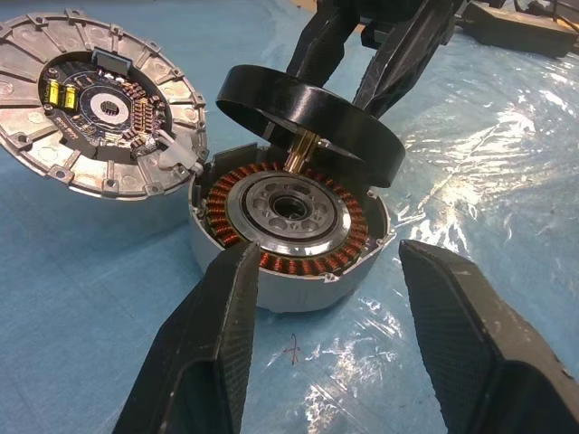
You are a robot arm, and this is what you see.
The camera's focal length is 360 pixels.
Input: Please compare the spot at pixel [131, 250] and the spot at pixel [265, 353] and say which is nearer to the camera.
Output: The spot at pixel [265, 353].
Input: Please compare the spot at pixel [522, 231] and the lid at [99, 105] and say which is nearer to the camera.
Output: The lid at [99, 105].
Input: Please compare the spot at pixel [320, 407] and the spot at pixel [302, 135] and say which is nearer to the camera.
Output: The spot at pixel [320, 407].
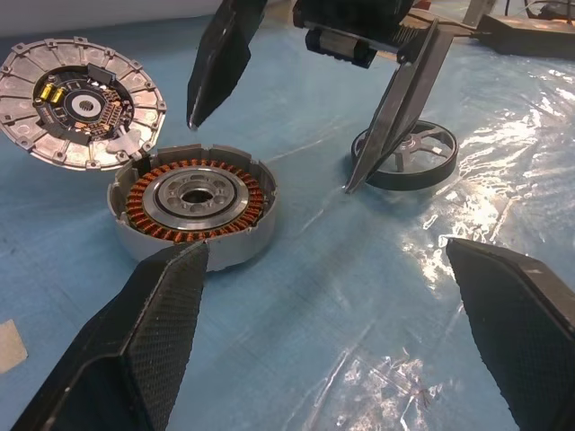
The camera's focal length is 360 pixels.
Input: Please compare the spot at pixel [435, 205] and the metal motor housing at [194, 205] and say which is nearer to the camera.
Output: The metal motor housing at [194, 205].
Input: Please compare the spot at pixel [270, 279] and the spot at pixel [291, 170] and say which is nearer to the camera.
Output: The spot at pixel [270, 279].
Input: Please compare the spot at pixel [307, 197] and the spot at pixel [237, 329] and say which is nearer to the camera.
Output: The spot at pixel [237, 329].
